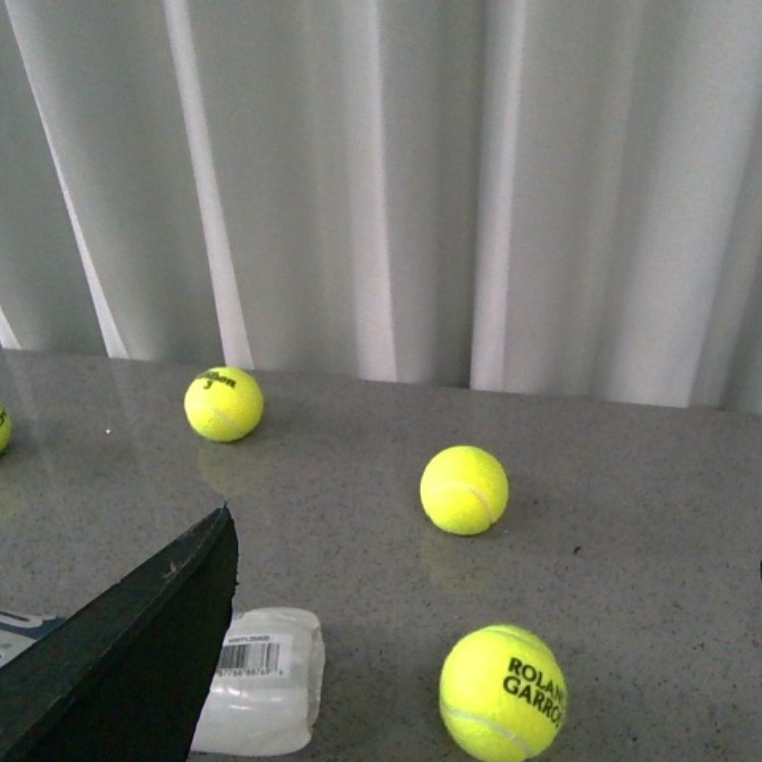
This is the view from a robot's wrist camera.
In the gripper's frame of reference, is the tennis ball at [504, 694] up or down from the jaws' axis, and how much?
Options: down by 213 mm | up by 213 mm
down by 213 mm
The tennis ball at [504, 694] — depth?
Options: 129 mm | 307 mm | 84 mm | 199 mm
307 mm
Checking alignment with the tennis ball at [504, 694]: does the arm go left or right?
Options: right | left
right
